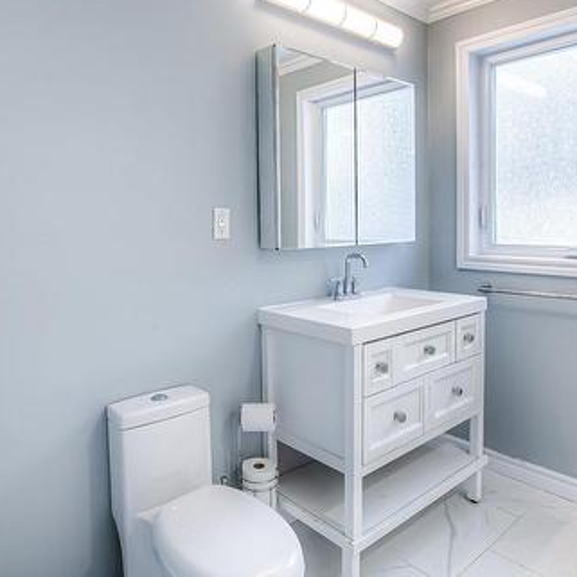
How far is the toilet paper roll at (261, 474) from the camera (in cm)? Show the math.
Edges: (241, 474), (277, 474)
Physical span ≈ 12.6 cm
Span in the image = 277 - 241 = 36 px
Focal length ≈ 500 px
Distance = focal length · physical span / span in the image = 500 · 12.6 / 36 = 175.0 cm
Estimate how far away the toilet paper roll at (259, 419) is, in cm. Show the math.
Edges: (239, 417), (275, 417)
Physical span ≈ 12.2 cm
Span in the image = 275 - 239 = 36 px
Distance = focal length · physical span / span in the image = 500 · 12.2 / 36 = 169.4 cm
